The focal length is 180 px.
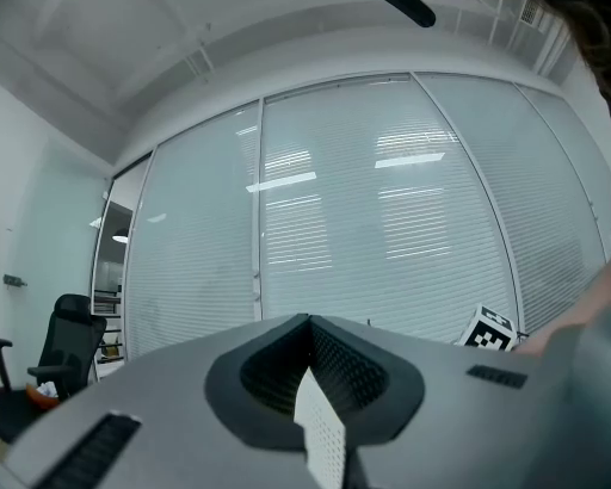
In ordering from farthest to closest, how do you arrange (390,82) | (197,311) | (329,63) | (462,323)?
1. (329,63)
2. (390,82)
3. (197,311)
4. (462,323)

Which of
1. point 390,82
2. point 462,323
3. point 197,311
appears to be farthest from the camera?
point 390,82

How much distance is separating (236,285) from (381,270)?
60.7 centimetres

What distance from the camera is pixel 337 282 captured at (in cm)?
68.8

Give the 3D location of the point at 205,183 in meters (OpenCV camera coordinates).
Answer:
(-0.595, -0.358, 0.952)

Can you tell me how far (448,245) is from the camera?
613 millimetres

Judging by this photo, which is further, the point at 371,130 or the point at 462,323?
the point at 371,130

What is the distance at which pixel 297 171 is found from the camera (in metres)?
0.837

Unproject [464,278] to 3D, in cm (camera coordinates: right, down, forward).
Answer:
(62.4, 14.6, 56.8)

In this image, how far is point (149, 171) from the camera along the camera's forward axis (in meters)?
1.168

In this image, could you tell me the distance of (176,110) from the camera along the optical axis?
4.341 ft

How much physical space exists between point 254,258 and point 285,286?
18.3 centimetres

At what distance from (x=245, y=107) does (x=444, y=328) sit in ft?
5.588

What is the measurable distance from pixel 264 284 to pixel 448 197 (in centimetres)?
88.8

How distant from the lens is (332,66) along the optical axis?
99.3 cm

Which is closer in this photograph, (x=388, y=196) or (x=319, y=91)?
(x=388, y=196)

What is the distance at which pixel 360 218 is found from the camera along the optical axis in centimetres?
72.0

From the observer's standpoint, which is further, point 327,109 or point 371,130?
point 327,109

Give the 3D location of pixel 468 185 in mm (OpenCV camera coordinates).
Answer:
(760, -261, 635)

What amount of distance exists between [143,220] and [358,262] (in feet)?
4.706

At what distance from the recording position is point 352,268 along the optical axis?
0.685 m

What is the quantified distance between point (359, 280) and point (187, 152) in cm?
140.3

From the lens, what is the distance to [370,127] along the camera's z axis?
0.814 metres
